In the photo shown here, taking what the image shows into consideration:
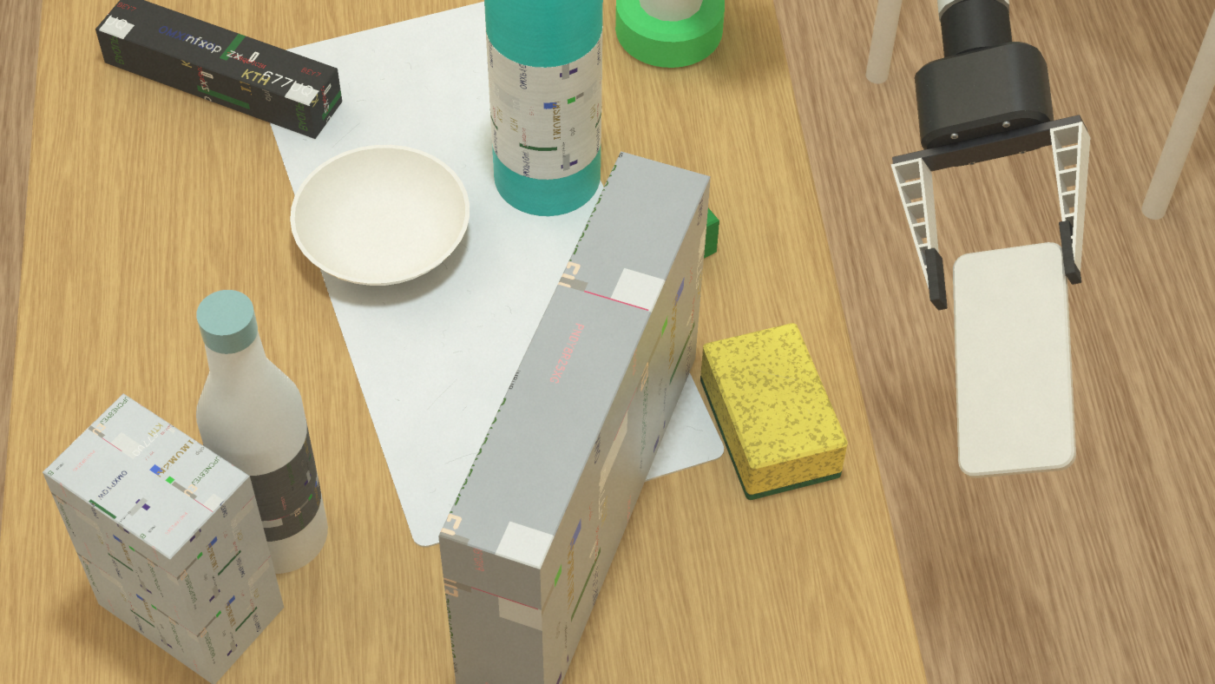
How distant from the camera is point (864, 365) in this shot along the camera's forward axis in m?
2.192

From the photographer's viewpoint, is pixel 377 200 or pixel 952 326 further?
pixel 952 326

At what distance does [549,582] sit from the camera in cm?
102.9

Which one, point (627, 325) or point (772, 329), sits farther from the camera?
point (772, 329)

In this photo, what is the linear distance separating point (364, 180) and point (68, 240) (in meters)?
0.209

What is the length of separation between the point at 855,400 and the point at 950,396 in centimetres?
91.3

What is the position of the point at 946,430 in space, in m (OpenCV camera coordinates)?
(0.372, 0.097, 2.143)

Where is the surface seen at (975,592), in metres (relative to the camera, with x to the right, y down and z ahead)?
(0.382, 0.260, 2.027)

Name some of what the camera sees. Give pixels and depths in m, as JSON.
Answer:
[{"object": "phone", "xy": [1013, 362], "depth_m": 1.208}, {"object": "sponge", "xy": [772, 411], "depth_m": 1.228}]

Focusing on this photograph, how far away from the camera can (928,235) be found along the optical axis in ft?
4.118

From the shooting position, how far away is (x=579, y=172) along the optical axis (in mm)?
1341

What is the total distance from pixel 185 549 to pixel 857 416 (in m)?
0.458

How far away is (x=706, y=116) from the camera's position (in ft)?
4.679

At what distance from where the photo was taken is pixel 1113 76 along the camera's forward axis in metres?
2.453

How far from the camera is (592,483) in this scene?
1.065 m

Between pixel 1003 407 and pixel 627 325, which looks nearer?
pixel 627 325

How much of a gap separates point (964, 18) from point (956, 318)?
0.204 metres

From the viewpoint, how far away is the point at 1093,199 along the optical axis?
2337 millimetres
